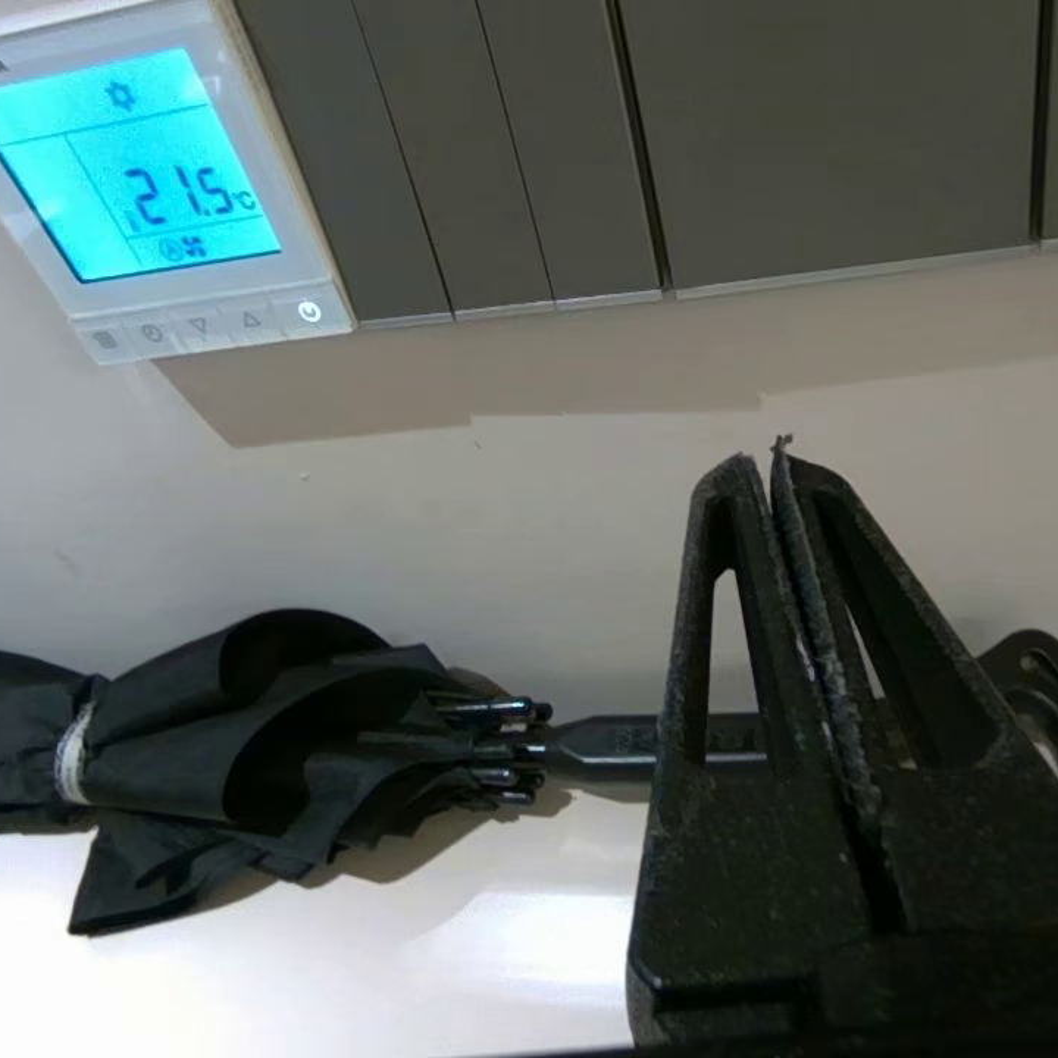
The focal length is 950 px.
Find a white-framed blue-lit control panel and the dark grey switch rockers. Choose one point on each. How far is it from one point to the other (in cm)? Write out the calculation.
White-framed blue-lit control panel: pixel (124, 175), depth ≈ 23.5 cm
Dark grey switch rockers: pixel (523, 149), depth ≈ 21.6 cm
Gap across the image ≈ 10.3 cm
Depth gap = 23.5 - 21.6 = 1.9 cm
Distance = √(gap across the image² + depth gap²) = √(10.3² + 1.9²) = 10.5 cm
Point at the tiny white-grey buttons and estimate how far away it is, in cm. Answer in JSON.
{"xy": [199, 326], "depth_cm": 26.2}
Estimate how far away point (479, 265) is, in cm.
23.8
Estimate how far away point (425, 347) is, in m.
0.277
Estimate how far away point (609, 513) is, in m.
0.309
